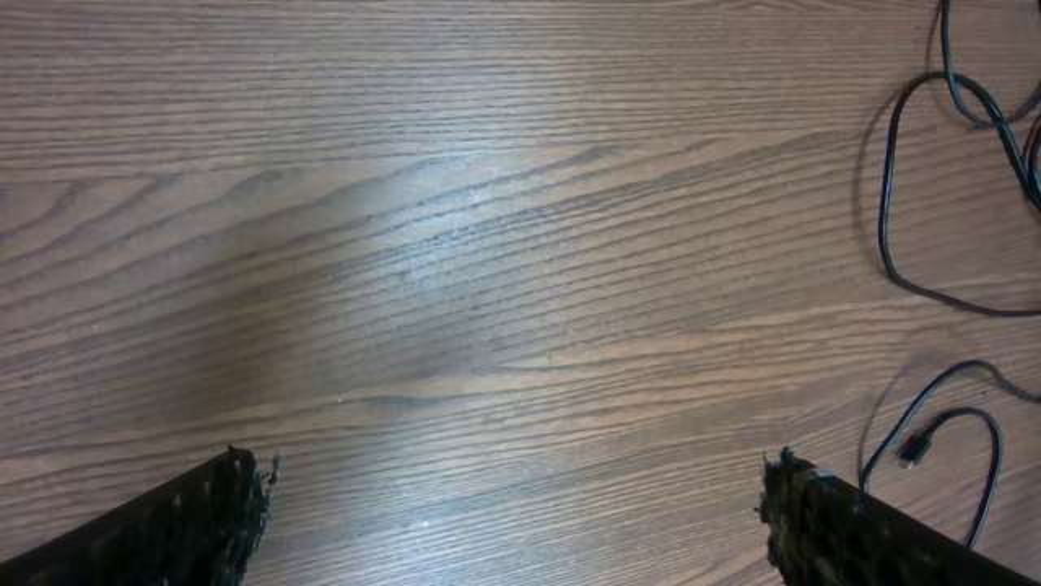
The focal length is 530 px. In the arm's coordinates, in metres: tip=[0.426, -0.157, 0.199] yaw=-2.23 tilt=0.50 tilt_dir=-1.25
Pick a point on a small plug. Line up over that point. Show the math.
Small plug: at (916, 446)
Spot straight below the gripper: (413, 336)
Error right in the image ≈ 0.381 m
Error up in the image ≈ -0.095 m
Image right, in the arm's axes = (cos(yaw), sin(yaw)) = (cos(-2.23), sin(-2.23)) = (-0.612, -0.790)
Image up, in the arm's axes = (-sin(yaw), cos(yaw)) = (0.790, -0.612)
Move = error right * image right + error up * image up = 0.381 * (-0.612, -0.790) + (-0.095) * (0.790, -0.612) = (-0.308, -0.243) m
Target = tip + move = (0.426, -0.157) + (-0.308, -0.243) = (0.118, -0.400) m
Length of the move = sqrt((-0.308)^2 + (-0.243)^2) = 0.392 m
Lined up to begin with (within 0.02 m)? 0.392 >= 0.02, so no
